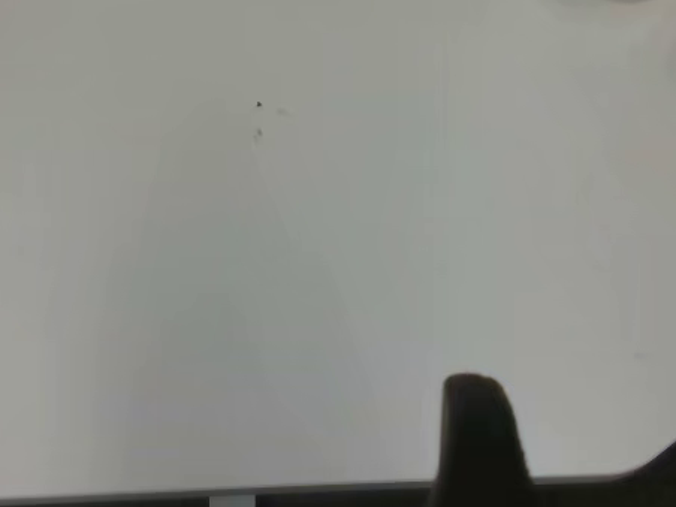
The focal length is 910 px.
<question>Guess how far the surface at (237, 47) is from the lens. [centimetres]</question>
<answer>58.1 cm</answer>
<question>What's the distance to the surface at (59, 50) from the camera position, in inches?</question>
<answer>23.0 in</answer>
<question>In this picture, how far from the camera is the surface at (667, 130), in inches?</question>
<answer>21.6 in</answer>
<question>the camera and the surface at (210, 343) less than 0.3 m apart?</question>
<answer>Nope</answer>
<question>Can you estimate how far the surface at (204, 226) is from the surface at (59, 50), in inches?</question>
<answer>6.4 in</answer>
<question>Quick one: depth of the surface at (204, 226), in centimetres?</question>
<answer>52.9 cm</answer>
